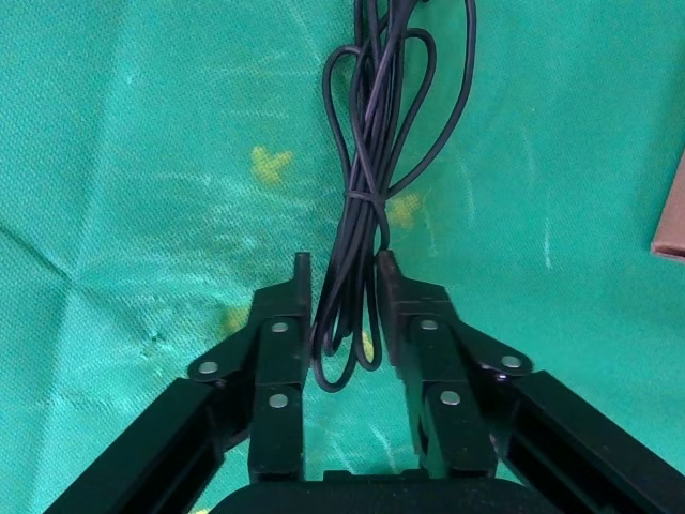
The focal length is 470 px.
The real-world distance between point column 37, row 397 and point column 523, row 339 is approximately 7.9 in.
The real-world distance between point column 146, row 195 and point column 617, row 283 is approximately 8.3 in.
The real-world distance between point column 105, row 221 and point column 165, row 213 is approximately 0.8 in.
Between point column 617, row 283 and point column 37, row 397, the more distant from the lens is point column 617, row 283.
